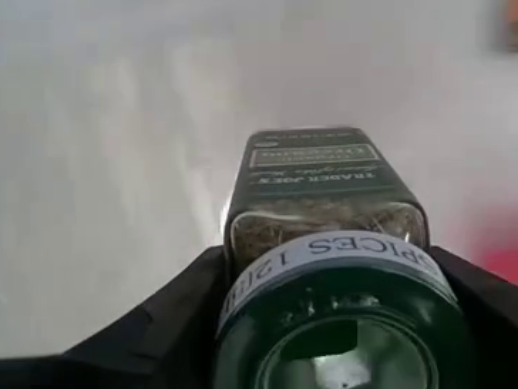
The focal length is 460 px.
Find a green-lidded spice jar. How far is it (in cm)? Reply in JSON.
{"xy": [345, 358], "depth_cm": 7.5}
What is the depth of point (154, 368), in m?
0.056
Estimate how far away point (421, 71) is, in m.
0.281
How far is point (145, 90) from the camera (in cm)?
27.0
